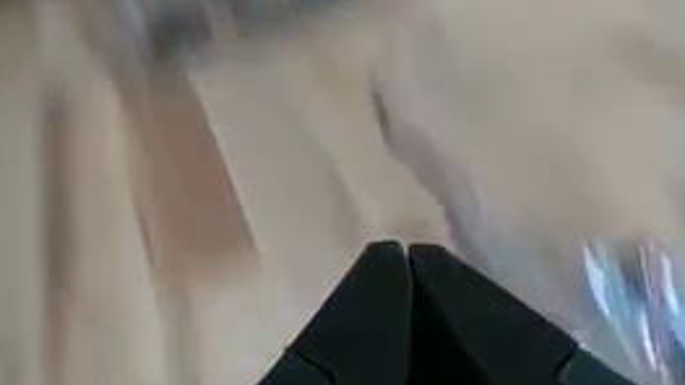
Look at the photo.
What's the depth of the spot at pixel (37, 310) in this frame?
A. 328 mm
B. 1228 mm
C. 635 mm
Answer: A
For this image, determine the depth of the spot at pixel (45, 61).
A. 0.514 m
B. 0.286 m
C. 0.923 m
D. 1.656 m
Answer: A
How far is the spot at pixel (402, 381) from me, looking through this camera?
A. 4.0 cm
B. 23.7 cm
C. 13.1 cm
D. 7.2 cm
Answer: D
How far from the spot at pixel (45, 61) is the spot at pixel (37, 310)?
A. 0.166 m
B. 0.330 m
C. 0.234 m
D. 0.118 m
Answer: C
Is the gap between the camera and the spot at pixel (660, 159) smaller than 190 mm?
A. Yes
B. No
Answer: B
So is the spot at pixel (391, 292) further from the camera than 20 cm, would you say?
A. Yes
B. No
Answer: B
